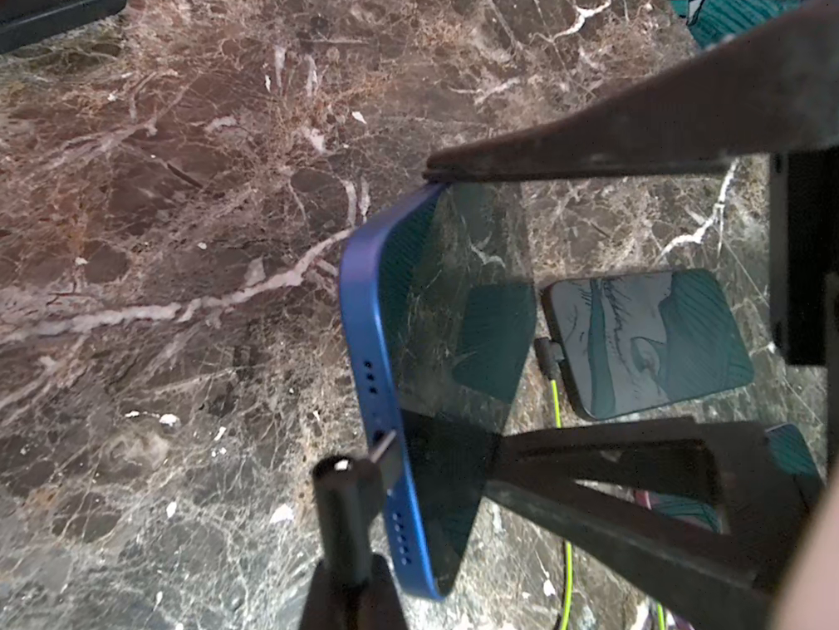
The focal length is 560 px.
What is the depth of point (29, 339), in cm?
19.6
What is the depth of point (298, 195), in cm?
26.2
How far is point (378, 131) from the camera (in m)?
0.295
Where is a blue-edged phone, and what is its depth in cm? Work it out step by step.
Location: (434, 274)
Edges: (422, 188), (468, 537)
Span in pixels = √((468 − 422)² + (537 − 188)²) = 352 px
Real span ≈ 7.1 cm
Distance = focal length × real span / span in pixels = 560 × 7.1 / 352 = 11.3 cm
